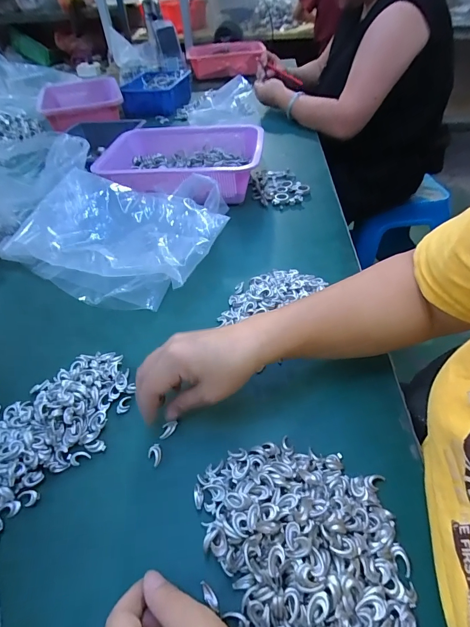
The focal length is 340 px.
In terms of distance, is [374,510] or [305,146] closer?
[374,510]

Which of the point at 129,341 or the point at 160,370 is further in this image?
the point at 129,341

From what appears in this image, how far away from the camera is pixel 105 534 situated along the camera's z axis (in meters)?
0.283

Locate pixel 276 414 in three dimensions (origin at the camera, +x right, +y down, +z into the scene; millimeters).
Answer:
(42, 102, 346)

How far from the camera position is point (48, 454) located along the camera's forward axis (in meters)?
0.316

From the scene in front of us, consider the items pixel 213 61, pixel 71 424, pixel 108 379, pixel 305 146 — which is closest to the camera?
pixel 71 424

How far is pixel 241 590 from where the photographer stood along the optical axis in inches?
9.64

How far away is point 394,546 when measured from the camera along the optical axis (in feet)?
0.843

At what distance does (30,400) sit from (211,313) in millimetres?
224

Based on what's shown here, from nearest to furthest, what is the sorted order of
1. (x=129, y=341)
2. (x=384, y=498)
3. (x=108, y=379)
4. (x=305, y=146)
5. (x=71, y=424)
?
(x=384, y=498)
(x=71, y=424)
(x=108, y=379)
(x=129, y=341)
(x=305, y=146)

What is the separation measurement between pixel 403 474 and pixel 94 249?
467 millimetres

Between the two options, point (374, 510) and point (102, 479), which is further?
point (102, 479)

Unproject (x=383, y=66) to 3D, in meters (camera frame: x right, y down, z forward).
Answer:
(0.322, -0.534, 0.741)

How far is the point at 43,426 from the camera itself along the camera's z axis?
32.8 centimetres

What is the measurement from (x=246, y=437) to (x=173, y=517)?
0.301 ft

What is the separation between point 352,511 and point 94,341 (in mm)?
330

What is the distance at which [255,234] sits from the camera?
0.583 metres

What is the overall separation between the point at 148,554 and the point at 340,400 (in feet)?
0.713

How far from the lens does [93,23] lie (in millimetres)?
2088

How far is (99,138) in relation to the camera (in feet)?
2.762

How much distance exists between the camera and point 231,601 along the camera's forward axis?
0.241m

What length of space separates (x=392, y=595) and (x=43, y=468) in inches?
11.71

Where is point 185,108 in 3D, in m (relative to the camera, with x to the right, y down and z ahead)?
(-0.145, -0.605, 1.012)
